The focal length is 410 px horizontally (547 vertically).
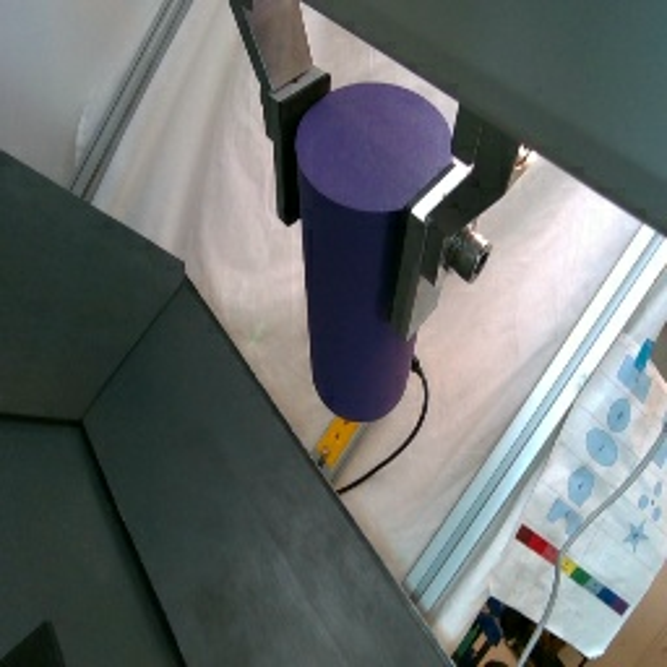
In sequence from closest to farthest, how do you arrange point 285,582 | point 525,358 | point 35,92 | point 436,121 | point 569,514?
point 436,121 < point 285,582 < point 569,514 < point 525,358 < point 35,92

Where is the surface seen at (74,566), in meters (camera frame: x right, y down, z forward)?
(-0.232, 0.160, 0.373)

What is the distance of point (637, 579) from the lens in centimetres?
50.7

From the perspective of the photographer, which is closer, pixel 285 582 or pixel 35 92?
pixel 285 582

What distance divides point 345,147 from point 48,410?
47.4cm

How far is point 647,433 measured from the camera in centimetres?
47.7

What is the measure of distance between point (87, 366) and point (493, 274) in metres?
0.534

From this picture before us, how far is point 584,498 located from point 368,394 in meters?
0.442

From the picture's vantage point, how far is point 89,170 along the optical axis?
90.9 cm

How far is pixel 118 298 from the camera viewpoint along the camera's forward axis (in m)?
0.542

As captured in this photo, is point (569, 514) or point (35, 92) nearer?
point (569, 514)

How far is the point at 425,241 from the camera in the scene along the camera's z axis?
0.353ft

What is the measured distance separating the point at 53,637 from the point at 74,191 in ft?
2.764

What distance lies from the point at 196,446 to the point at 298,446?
0.409 ft

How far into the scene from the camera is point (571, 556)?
48.7 centimetres

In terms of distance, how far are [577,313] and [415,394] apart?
0.705 ft

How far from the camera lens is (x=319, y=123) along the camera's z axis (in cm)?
12.9

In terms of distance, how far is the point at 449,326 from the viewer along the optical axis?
0.564 m

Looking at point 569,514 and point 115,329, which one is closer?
point 569,514

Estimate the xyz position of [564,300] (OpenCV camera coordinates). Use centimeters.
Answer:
(30.3, -3.4, 51.4)

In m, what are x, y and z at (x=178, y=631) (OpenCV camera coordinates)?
(-0.141, 0.213, 0.389)

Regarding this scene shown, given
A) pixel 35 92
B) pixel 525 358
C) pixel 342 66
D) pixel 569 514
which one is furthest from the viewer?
pixel 35 92

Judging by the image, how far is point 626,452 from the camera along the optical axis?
47.4cm
